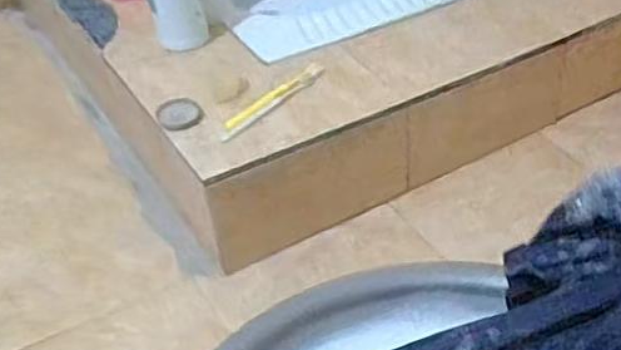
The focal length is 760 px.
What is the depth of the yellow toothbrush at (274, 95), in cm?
102.0
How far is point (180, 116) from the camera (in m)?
0.986
